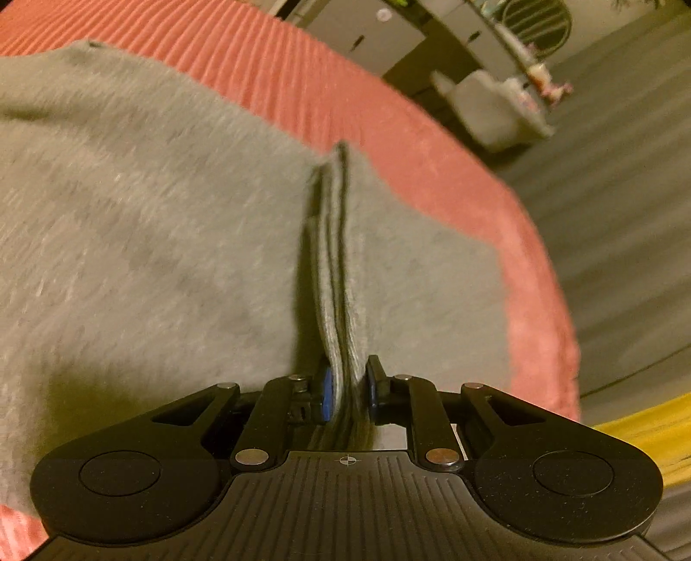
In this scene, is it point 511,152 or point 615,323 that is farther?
point 511,152

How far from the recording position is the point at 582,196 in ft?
3.866

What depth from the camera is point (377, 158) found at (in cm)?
35.7

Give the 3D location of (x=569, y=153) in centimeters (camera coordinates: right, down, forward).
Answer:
(116.2, -69.7, 127.3)

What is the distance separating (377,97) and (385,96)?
3.3 cm

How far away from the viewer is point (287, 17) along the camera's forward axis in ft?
3.805

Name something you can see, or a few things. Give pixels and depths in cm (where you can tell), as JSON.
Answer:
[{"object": "grey chair", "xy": [488, 108], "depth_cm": 120.8}, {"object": "grey pants", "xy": [130, 216]}]

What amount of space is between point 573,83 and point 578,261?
3.888 feet

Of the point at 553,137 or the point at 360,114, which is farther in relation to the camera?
the point at 553,137

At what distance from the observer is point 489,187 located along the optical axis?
63.1 centimetres

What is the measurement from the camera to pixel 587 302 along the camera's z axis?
3.412 feet

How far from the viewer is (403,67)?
129.5cm

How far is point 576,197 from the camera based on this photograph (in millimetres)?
1206

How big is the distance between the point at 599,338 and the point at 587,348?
0.207ft

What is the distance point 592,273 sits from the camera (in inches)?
41.63

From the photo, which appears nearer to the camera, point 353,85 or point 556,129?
point 353,85

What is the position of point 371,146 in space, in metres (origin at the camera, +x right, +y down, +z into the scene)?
(0.031, -0.170, 0.360)

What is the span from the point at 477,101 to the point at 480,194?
0.994m
